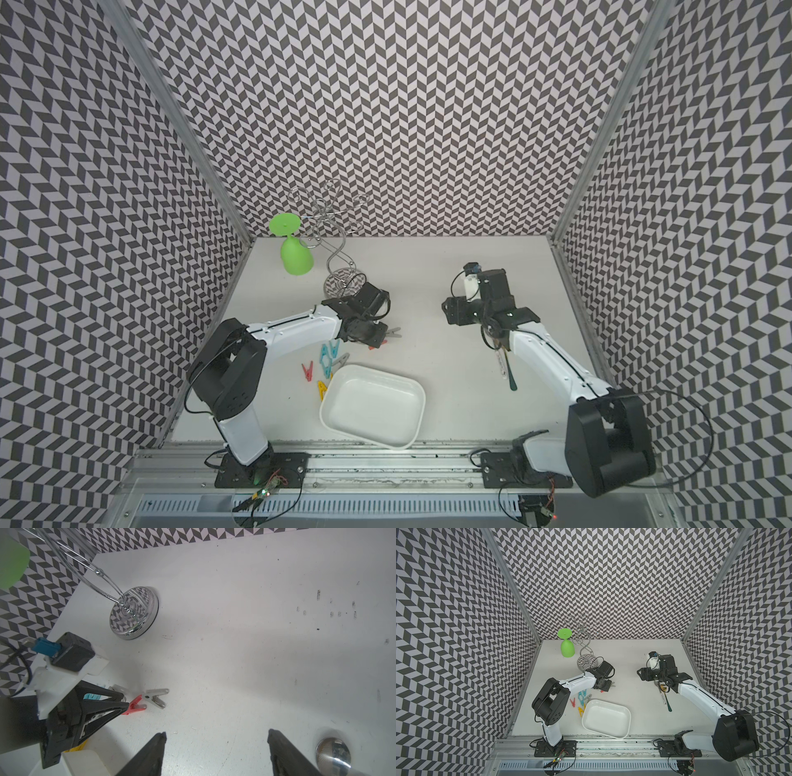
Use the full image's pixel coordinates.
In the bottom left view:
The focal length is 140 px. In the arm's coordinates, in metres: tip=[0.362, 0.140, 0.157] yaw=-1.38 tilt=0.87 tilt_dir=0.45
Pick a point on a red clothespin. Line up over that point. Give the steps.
Red clothespin: at (134, 706)
Going straight down, the gripper lands at: (233, 723)
Error right in the picture ≈ -0.198 m
Error up in the picture ≈ 0.024 m
Picture right, in the arm's axes = (cos(yaw), sin(yaw)) = (cos(-1.38), sin(-1.38)) = (0.190, -0.982)
Picture up, in the arm's axes = (-sin(yaw), cos(yaw)) = (0.982, 0.190)
Move = error right × picture right + error up × picture up = -0.198 × (0.190, -0.982) + 0.024 × (0.982, 0.190) = (-0.014, 0.199) m
Target = tip + move = (0.362, 0.140) + (-0.014, 0.199) = (0.348, 0.339) m
Length of the move = √((-0.014)² + 0.199²) = 0.199 m
Lined up to begin with (within 0.02 m)? 0.199 ≥ 0.02, so no
